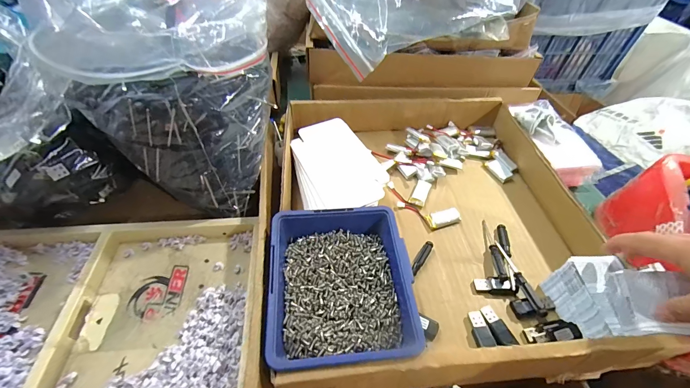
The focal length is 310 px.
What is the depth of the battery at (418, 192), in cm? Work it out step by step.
Edges: (425, 180), (415, 205)
True span across the line of sight ≈ 3.6 cm
Span in the image = √((425 - 415)² + (205 - 180)²) = 27 px
Depth = focal length × true span / span in the image = 310 × 3.6 / 27 = 41.3 cm
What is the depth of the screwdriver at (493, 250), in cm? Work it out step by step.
Edges: (483, 219), (504, 281)
True span across the line of sight ≈ 7.5 cm
Span in the image = √((504 - 483)² + (281 - 219)²) = 65 px
Depth = focal length × true span / span in the image = 310 × 7.5 / 65 = 35.8 cm
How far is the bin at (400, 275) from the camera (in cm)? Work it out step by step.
Edges: (344, 210), (344, 365)
True span across the line of sight ≈ 14.6 cm
Span in the image = 365 - 210 = 155 px
Depth = focal length × true span / span in the image = 310 × 14.6 / 155 = 29.2 cm
